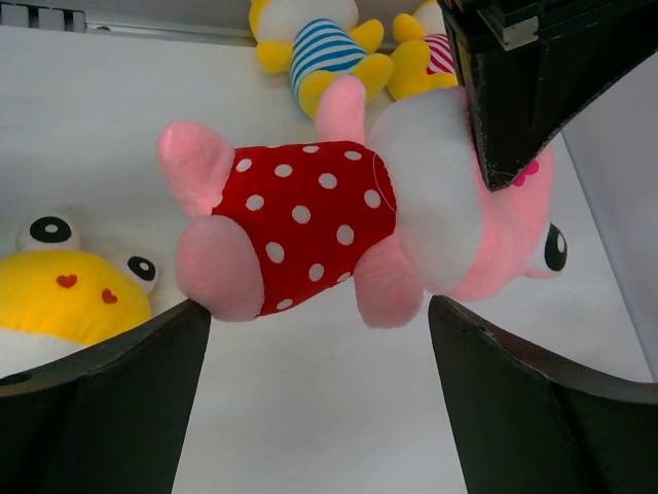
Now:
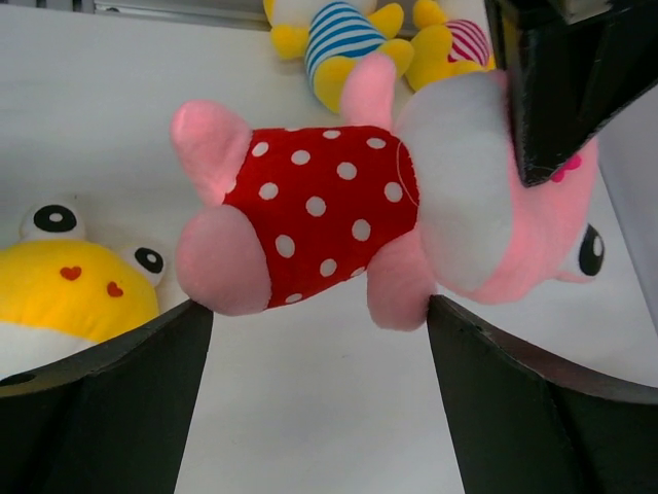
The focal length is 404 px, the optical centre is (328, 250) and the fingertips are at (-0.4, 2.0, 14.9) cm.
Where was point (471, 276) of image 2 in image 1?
[449, 274]
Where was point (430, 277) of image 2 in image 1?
[412, 276]
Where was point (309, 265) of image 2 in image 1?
[299, 270]
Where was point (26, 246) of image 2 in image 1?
[23, 256]
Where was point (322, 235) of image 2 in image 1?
[309, 241]
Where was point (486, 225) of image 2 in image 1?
[459, 227]
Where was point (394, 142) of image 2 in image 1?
[369, 154]
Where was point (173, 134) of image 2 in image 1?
[160, 152]
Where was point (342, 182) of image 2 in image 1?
[325, 191]
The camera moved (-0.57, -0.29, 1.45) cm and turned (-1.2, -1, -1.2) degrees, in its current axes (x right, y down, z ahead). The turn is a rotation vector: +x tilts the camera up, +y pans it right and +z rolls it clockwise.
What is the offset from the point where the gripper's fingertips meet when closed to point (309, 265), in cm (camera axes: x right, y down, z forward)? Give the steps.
In image 1: (299, 270)
Lens distortion: small
Without the rotation = (299, 270) rotated by (1.2, 1, 1.2) degrees = (306, 261)
Parallax in y = 261 - 265 = -4 px, too small to triangulate
Depth by eye: about 14.1 cm
Right of the camera = (x - centre x) * depth / focal length = (309 - 328) * 14.1 / 404 = -0.7 cm
Down from the camera = (y - centre y) * depth / focal length = (265 - 250) * 14.1 / 404 = 0.5 cm
Offset = (right, down, depth) - fingertips = (-0.7, 0.5, 14.1) - (-0.4, 2.0, 14.9) = (-0.3, -1.5, -0.8) cm
Between the fingers? maybe
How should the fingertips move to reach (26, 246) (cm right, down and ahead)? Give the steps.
In image 1: (23, 256)
Lens distortion: small
Without the rotation = (23, 256) rotated by (1.2, 1, 1.2) degrees = (34, 241)
Parallax in x = 34 - 26 = 8 px, too small to triangulate
Depth by eye: about 24.7 cm
Right of the camera: about -18.8 cm
Down from the camera: about -0.2 cm
Offset = (right, down, depth) - fingertips = (-18.8, -0.2, 24.7) - (-0.4, 2.0, 14.9) = (-18.4, -2.2, 9.8) cm
Between the fingers? no
